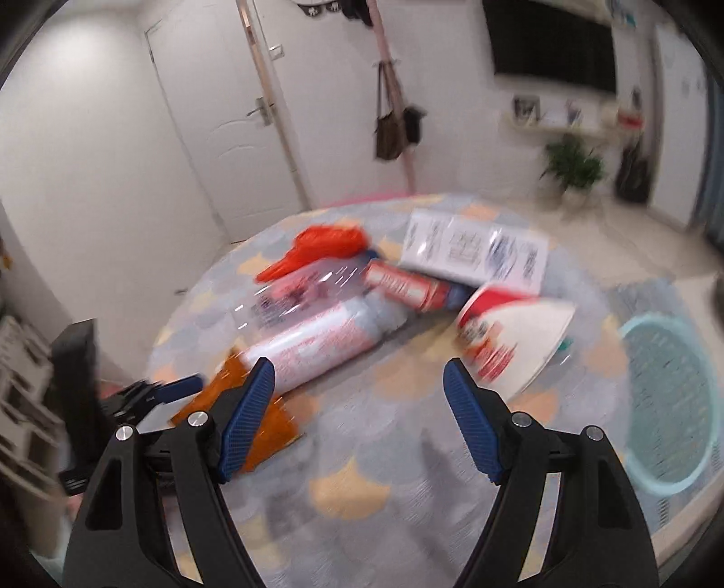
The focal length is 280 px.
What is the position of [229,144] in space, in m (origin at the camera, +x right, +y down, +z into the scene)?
(-0.881, -0.994, 1.510)

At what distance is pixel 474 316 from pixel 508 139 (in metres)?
1.82

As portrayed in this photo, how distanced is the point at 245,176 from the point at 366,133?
0.87 metres

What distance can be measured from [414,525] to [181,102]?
2223 millimetres

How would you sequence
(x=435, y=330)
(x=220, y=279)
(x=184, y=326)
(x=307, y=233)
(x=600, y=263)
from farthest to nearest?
(x=600, y=263), (x=220, y=279), (x=184, y=326), (x=307, y=233), (x=435, y=330)

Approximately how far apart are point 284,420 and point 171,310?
68.38 inches

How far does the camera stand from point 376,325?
0.732 ft

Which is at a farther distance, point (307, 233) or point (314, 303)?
point (307, 233)

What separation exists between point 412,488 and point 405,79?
5.782ft

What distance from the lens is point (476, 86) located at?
3.984ft

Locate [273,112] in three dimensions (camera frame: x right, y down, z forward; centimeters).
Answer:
(-54.0, -111.1, 138.2)

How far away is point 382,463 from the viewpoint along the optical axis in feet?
0.57

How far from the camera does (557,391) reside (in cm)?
17.0

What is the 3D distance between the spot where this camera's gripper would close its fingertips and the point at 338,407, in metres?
0.10

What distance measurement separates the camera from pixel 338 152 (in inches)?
62.76

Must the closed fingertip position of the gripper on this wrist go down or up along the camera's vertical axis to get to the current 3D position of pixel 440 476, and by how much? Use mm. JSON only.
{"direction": "down", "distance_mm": 89}

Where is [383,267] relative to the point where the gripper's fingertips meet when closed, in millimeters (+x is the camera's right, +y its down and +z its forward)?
(15, -56, 79)

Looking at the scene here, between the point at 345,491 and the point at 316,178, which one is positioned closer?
the point at 345,491

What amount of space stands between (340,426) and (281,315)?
10.9cm

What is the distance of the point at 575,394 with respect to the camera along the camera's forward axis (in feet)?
0.53

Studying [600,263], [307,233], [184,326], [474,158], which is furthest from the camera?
[474,158]

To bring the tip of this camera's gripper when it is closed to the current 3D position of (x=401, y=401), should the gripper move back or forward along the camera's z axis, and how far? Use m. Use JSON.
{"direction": "forward", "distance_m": 0.076}

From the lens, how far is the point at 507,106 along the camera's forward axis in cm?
126.9

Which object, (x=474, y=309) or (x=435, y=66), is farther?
(x=435, y=66)

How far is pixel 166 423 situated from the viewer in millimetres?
229

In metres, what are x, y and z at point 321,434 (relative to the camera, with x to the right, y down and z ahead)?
(-0.031, 0.111, 0.199)

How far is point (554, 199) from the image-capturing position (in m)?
1.62
